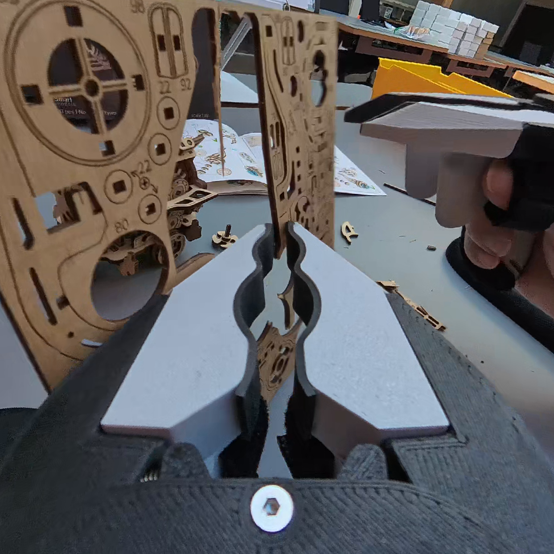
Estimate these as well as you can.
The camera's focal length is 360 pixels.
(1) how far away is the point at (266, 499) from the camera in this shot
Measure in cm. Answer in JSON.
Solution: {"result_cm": 5.4}
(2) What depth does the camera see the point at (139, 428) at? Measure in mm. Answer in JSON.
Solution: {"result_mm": 66}
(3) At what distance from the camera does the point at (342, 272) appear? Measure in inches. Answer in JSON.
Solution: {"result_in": 4.1}
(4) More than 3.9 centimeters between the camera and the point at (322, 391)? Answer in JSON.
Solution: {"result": true}
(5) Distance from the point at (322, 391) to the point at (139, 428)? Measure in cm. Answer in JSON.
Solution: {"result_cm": 3.4}
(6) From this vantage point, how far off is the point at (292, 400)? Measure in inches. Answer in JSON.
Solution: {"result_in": 8.0}
